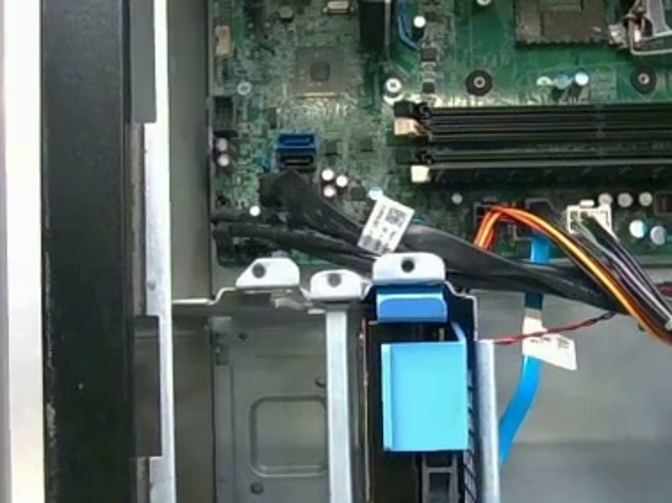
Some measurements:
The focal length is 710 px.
Depth-wise, how much farther is the point at column 316, row 152 than the point at column 164, row 164 in inches? Answer in a sentence.
The depth of the point at column 316, row 152 exceeds that of the point at column 164, row 164 by 5.8 inches.
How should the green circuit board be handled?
Hold it by its edges and avoid touching the small parts on its surface.
what is distance of the point located at column 425, row 395 to the camera
Report lengths in inches. Answer in a sentence.
By my estimate, the point located at column 425, row 395 is 6.6 inches from the camera.
Depth estimate for the point at column 109, row 412, please. Report lengths in inches. Answer in a sentence.
Relative to the camera, the point at column 109, row 412 sits at a depth of 6.1 inches.
depth of the point at column 608, row 357
Report lengths in inches. Answer in a sentence.
The point at column 608, row 357 has a depth from the camera of 12.7 inches.
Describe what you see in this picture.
This is a view into an open computer case, with a green circuit board at the top and a metal frame below it. Black, blue, orange and yellow cables run across the middle and right. A light blue part sits in the metal frame near the bottom, and a dark vertical strip runs down the left side.
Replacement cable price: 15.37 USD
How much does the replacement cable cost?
The replacement cable costs 15.37 USD.
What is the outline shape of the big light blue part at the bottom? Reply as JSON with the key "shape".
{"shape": "rectangular"}
